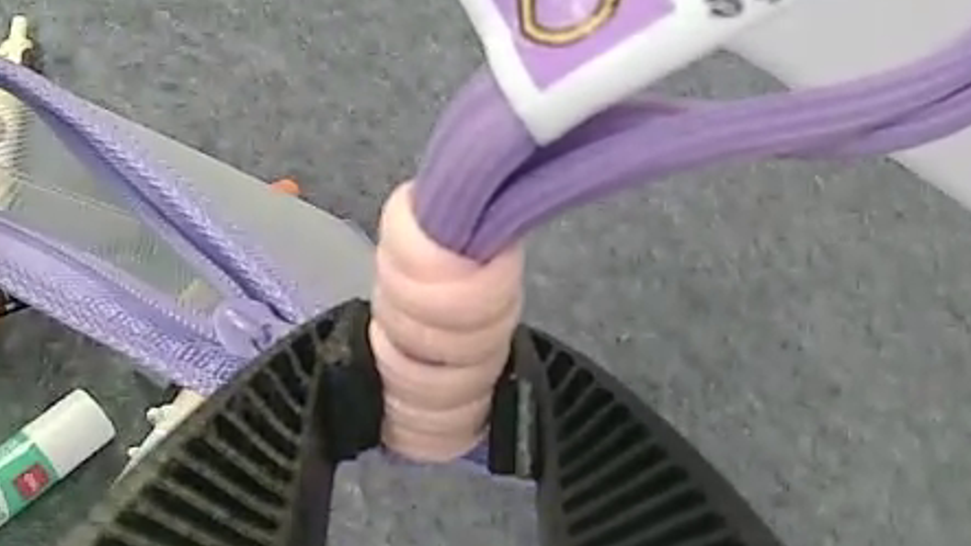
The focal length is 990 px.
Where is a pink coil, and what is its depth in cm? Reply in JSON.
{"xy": [437, 297], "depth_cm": 9.6}
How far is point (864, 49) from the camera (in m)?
0.494
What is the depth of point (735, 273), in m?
0.467
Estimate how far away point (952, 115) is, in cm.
9.6
